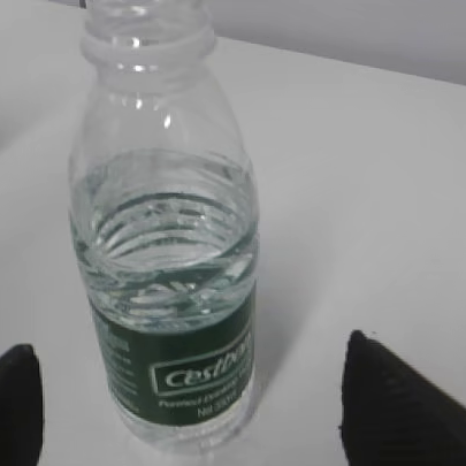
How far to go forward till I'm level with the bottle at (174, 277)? Roughly 5 cm.
